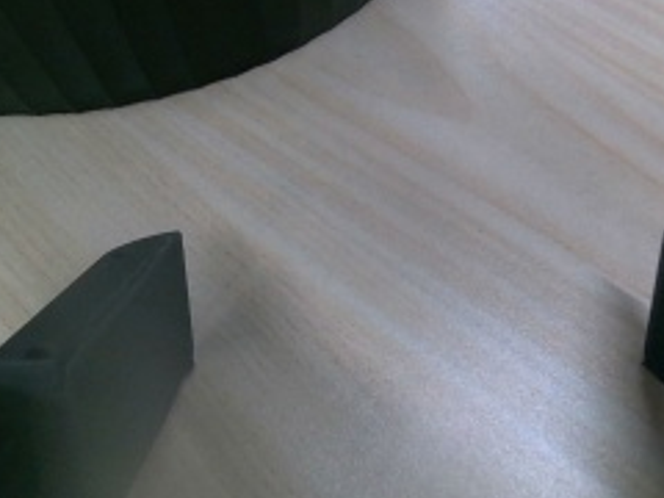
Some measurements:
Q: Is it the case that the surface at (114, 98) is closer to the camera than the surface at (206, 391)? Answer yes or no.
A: no
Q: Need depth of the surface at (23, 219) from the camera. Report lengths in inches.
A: It's roughly 4.8 in from the lens.
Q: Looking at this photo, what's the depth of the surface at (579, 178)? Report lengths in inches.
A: That's 4.6 in.
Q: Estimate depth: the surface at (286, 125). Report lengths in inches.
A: About 5.0 in from the camera.
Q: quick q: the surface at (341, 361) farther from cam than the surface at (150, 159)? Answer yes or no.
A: no
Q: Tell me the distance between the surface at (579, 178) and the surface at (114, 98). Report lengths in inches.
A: ~3.9 in
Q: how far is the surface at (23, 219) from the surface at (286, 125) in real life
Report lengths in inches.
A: Roughly 2.2 in in a straight line.
